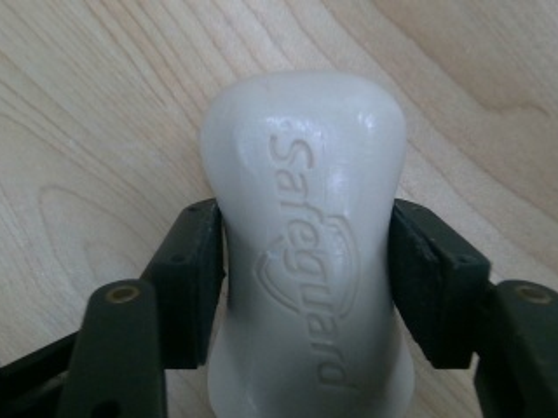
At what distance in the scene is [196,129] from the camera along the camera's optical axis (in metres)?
0.112

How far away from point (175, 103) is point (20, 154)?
49 mm

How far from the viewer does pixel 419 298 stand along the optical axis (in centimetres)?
7.7

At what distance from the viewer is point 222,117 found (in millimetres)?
78

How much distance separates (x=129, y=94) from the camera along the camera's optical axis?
0.112 m

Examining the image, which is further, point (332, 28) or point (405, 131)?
point (332, 28)

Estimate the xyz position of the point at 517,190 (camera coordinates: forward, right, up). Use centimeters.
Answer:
(11.3, 7.1, 0.5)

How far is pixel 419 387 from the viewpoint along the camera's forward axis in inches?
4.40

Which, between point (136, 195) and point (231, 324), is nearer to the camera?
point (231, 324)

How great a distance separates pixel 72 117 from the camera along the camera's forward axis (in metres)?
0.112

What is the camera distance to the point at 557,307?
0.063 metres

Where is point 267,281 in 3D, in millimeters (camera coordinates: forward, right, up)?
(75, -2, -14)

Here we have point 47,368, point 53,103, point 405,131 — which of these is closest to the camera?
point 47,368

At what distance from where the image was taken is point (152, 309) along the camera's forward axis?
0.202 feet

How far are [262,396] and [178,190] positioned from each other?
6.2cm

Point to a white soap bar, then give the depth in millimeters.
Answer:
(306, 227), 74 millimeters

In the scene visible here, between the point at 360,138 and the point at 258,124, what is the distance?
0.020m

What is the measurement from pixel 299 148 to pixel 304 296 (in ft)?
0.094
